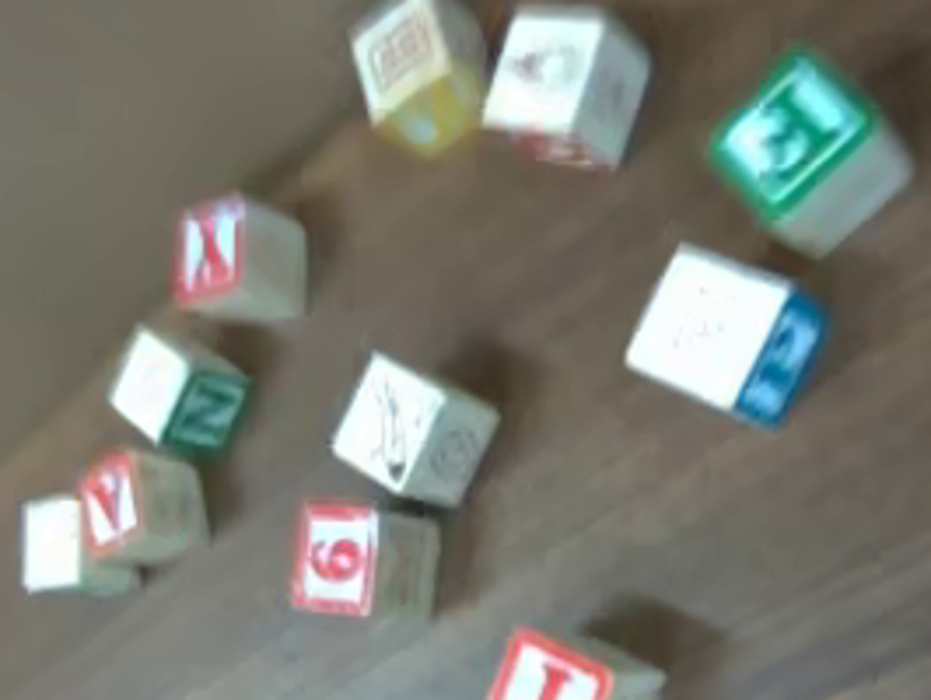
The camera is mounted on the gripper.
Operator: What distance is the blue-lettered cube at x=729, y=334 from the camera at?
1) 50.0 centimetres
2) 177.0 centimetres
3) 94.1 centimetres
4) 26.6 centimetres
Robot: 4)
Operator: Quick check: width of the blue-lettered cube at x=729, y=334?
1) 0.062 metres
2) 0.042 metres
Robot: 2)
